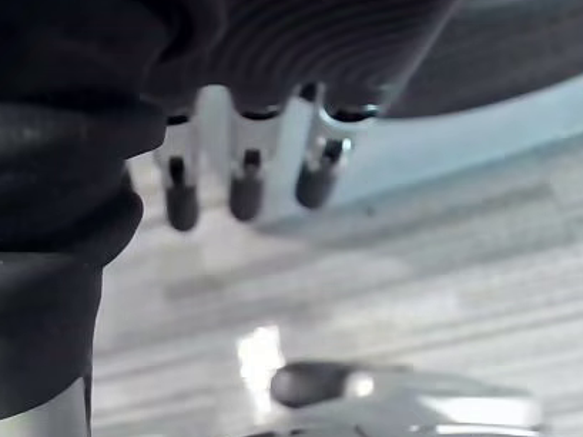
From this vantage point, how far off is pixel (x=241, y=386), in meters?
About 0.553 meters.
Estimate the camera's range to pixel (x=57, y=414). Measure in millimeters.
58 millimeters from the camera.
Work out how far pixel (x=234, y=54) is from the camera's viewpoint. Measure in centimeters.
Roughly 6.6 centimeters.
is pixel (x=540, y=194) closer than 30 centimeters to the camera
Nope.
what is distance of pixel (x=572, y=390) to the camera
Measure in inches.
Around 20.4 inches.
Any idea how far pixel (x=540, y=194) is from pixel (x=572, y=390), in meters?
I'd say 0.232 meters.
